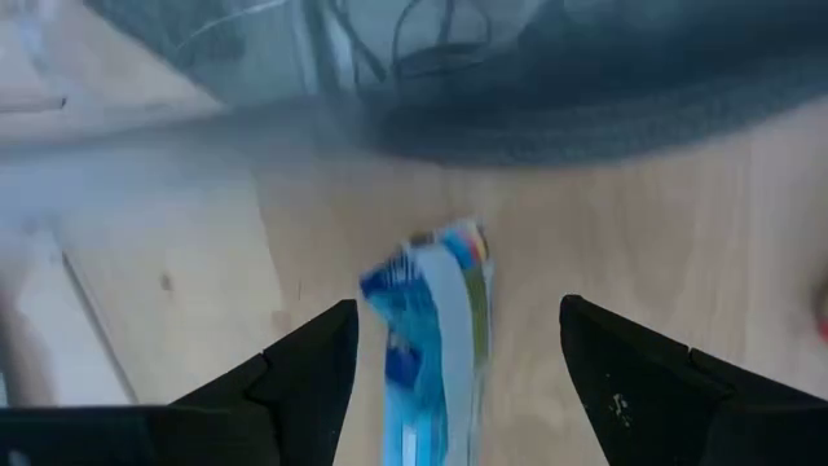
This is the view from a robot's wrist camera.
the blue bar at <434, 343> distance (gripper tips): 11 mm
